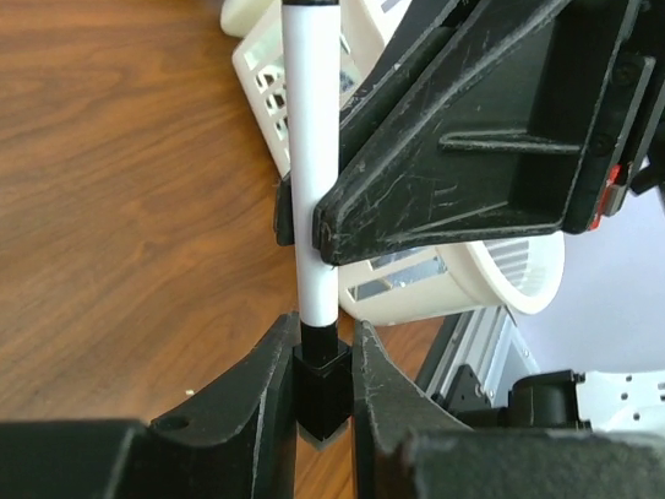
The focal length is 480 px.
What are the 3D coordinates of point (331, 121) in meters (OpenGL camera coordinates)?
(0.000, 0.024, -0.088)

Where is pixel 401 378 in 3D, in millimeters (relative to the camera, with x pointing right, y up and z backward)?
(14, -26, -96)

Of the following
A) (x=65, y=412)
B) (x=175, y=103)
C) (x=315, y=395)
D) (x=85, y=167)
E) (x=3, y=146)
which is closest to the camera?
(x=315, y=395)

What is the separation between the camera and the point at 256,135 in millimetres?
436

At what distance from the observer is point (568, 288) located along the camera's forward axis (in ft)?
2.240

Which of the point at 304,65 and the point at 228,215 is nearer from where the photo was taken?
the point at 304,65

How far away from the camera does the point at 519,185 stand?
13.6cm

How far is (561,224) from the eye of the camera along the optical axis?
0.442 ft

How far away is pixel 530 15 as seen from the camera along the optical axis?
10.1 cm

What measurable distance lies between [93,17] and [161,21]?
60mm

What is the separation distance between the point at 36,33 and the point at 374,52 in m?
0.218

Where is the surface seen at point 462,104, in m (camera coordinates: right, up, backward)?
(0.030, 0.033, -0.108)

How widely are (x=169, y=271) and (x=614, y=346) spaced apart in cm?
65.2

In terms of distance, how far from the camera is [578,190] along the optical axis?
0.131 m

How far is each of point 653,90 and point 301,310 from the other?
110 millimetres

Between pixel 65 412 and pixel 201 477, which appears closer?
pixel 201 477

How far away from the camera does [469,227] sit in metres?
0.123

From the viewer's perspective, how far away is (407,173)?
103 mm

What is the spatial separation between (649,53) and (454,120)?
6.3 centimetres

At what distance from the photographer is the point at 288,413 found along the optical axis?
4.71 inches

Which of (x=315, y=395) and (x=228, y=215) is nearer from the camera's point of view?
(x=315, y=395)

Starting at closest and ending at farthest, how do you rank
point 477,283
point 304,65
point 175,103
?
point 304,65 → point 477,283 → point 175,103

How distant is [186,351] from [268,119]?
0.690 feet
